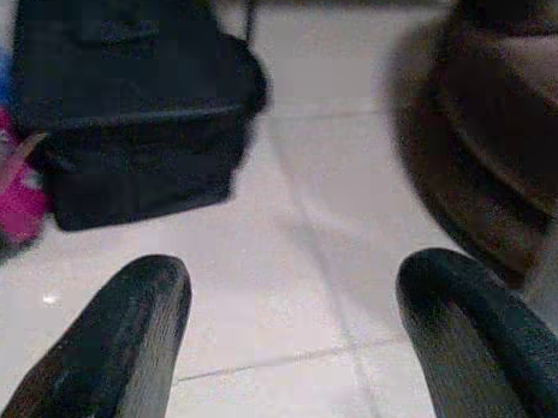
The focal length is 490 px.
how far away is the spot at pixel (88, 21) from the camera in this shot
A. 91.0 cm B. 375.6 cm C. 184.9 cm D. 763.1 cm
A

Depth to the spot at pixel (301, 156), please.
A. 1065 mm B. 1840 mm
A

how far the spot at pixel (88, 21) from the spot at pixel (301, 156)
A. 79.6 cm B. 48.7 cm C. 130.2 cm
B

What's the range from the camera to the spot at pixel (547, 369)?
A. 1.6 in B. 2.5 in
B

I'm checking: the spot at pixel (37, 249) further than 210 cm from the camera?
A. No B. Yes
A

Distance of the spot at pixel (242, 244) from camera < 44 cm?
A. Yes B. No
B

